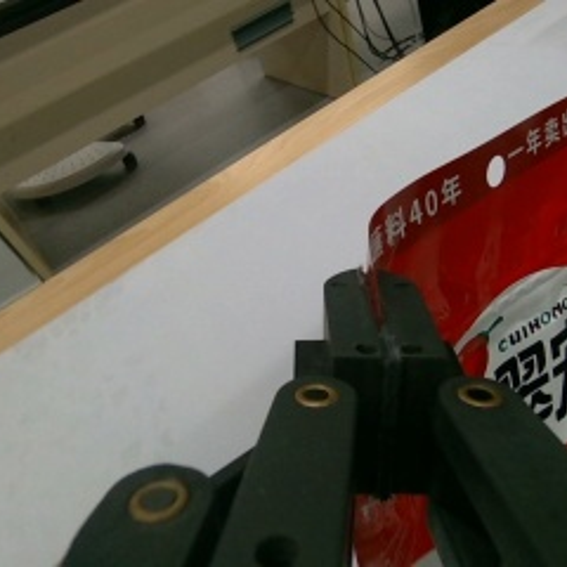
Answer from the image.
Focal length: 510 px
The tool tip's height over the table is 14.9 centimeters.
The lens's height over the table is 23.4 centimeters.
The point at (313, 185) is 0.0 centimeters above the table.
